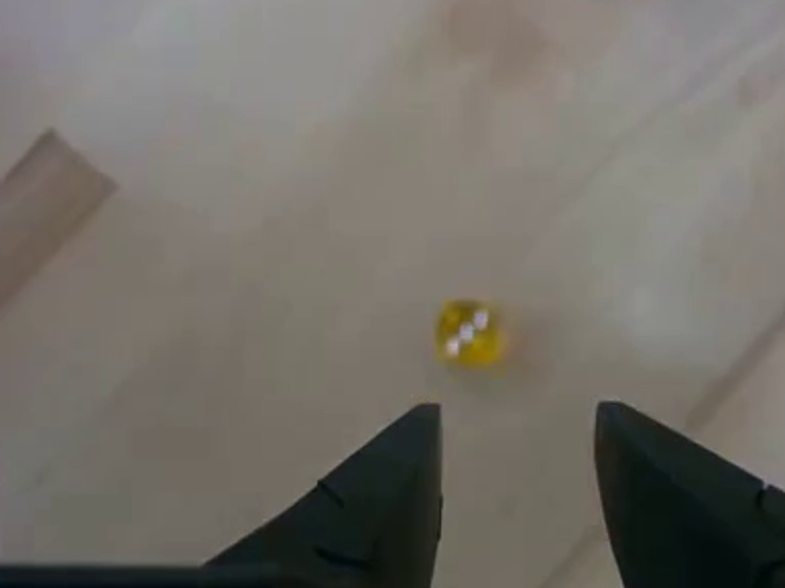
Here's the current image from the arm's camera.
Would you mind estimating how wide the small yellow die at (466, 332) is? -> Just about 0.016 m.
